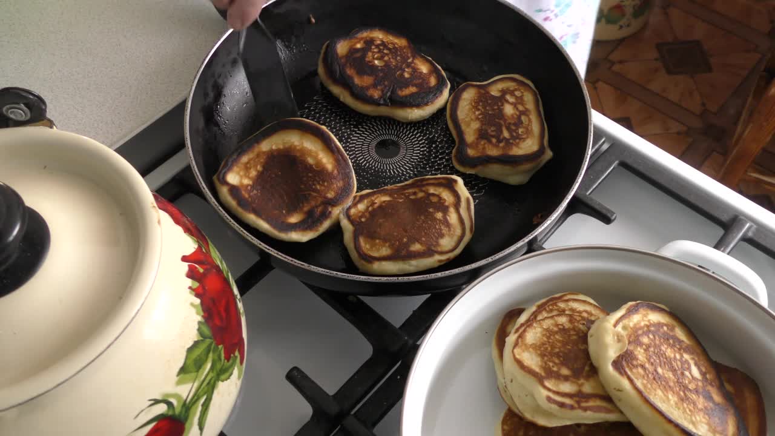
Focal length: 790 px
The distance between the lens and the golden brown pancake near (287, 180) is 55.1 cm.
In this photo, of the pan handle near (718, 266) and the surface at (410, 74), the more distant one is the surface at (410, 74).
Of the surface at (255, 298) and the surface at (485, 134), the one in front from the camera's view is the surface at (255, 298).
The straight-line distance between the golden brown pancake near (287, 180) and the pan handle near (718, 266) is 28.2 cm.
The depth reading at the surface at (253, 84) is 58.8 cm.
